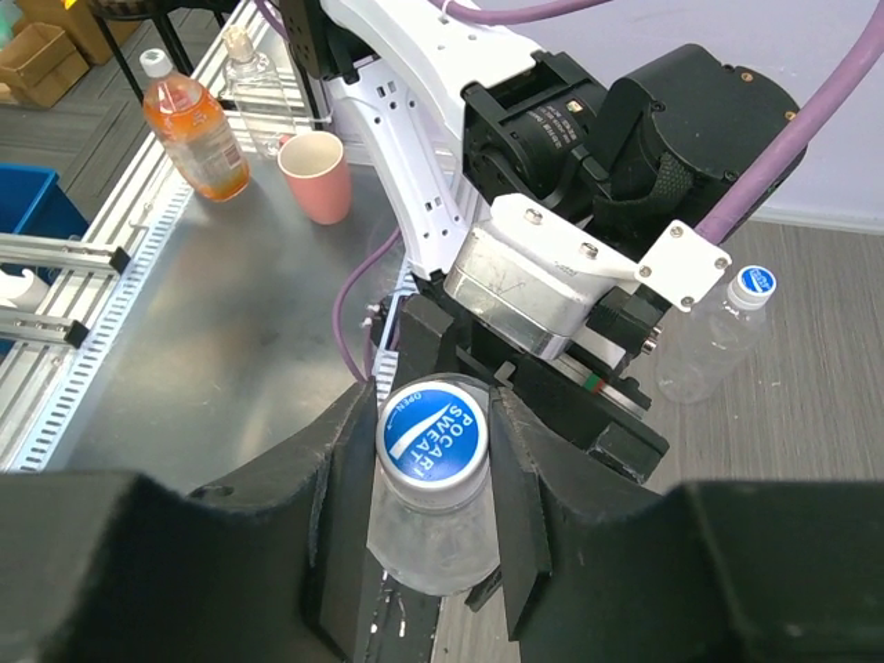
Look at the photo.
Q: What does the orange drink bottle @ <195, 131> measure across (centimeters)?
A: 8.8 centimeters or so.
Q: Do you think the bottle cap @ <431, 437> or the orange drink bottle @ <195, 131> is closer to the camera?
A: The bottle cap is nearer.
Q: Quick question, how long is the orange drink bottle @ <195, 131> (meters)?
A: 0.204 meters.
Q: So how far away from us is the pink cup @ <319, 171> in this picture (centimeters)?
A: I'd say 71.7 centimeters.
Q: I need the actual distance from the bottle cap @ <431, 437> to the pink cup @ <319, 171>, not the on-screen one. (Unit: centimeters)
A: About 65.5 centimeters apart.
